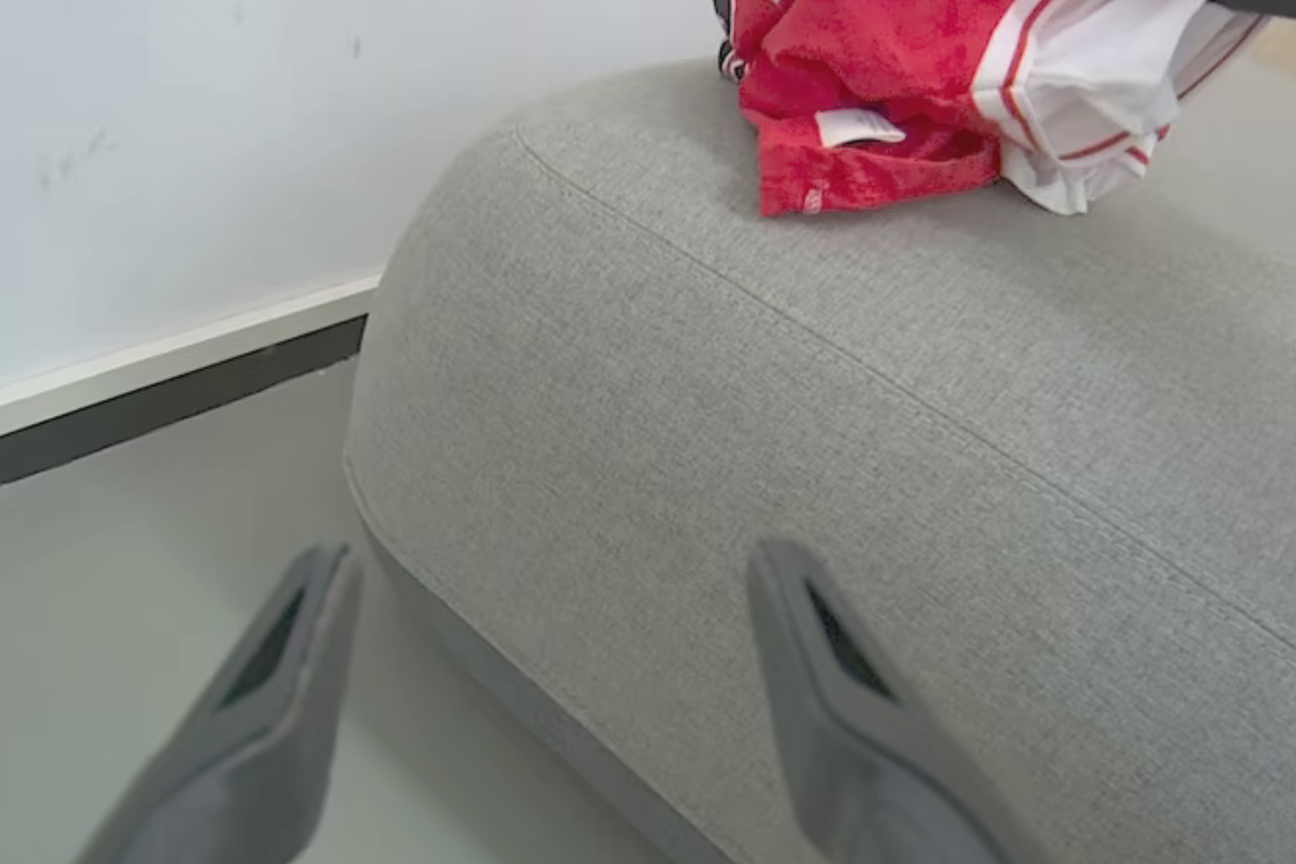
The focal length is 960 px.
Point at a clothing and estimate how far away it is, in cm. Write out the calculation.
Position in the image: (971, 32)
Edge pixels: (721, 47), (1242, 43)
Apparent span = √((1242 − 721)² + (47 − 43)²) = 521 px
Real span ≈ 19.7 cm
Depth = focal length × real span ÷ apparent span = 960 × 19.7 ÷ 521 = 36.3 cm
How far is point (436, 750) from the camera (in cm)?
55.7
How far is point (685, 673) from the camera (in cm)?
39.9
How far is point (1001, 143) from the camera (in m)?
0.379
